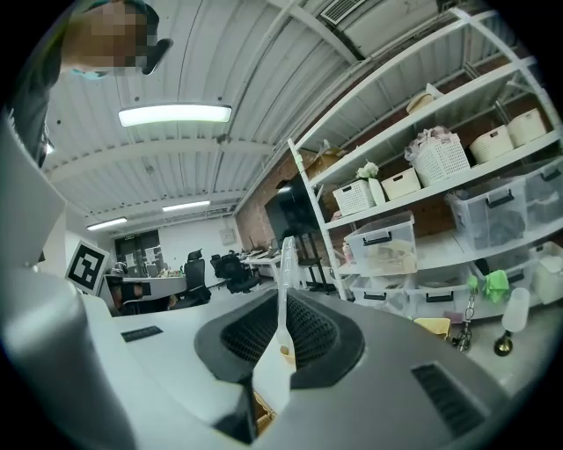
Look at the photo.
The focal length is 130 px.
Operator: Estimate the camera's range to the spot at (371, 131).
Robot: 1.13 m
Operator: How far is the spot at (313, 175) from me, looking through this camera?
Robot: 1.18 m
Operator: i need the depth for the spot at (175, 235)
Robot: 4.02 m
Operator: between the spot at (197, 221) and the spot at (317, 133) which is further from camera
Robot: the spot at (197, 221)
